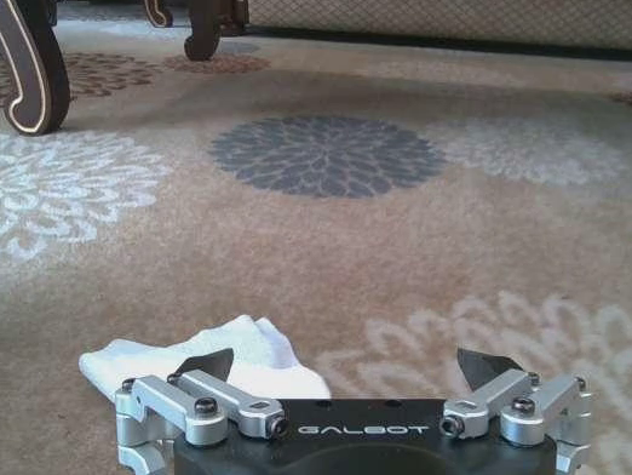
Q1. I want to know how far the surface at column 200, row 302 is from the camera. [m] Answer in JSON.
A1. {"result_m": 0.423}

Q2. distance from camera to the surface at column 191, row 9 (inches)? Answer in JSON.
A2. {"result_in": 51.9}

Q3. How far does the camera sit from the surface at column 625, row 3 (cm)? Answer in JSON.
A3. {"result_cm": 148.6}

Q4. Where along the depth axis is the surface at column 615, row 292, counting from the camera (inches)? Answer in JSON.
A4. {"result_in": 17.7}

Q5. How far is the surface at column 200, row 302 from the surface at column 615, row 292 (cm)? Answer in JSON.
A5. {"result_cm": 39.4}

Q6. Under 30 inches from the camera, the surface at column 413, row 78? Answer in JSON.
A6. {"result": false}

